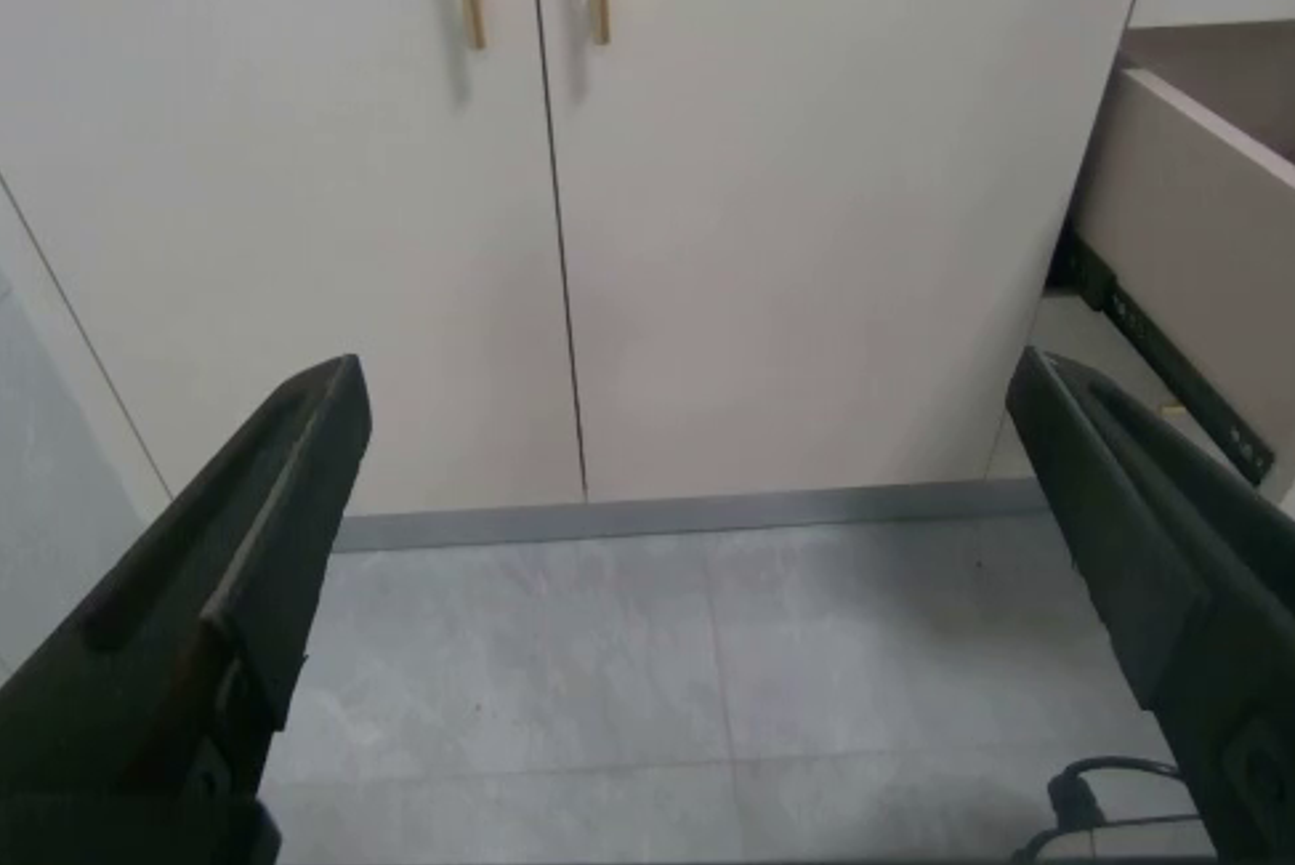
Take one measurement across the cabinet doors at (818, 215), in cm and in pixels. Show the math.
Physical span ≈ 41.5 cm
Edges: (562, 215), (1062, 215)
Span in the image = 1062 − 562 = 500 px
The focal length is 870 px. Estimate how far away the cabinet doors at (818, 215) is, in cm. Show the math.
Distance from the camera = focal length × physical span ÷ span in the image = 870 × 41.5 ÷ 500 = 72.2 cm
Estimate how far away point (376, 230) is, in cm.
69.1
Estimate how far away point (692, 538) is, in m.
1.033
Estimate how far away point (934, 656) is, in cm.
90.7
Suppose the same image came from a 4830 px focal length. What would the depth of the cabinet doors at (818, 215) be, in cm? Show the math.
Distance from the camera = focal length × physical span ÷ span in the image = 4830 × 41.5 ÷ 500 = 400.9 cm
